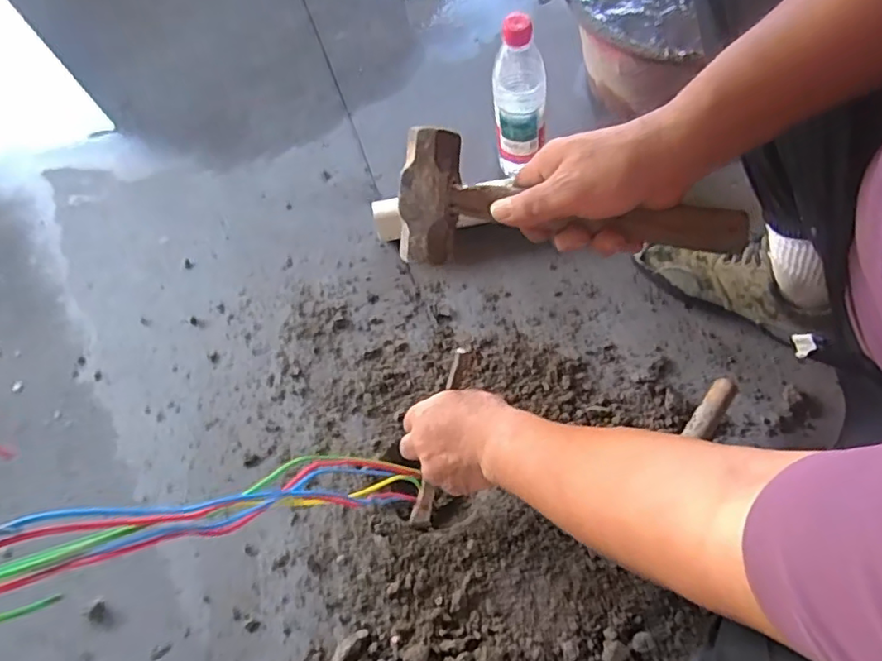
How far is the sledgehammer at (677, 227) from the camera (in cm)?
44.7
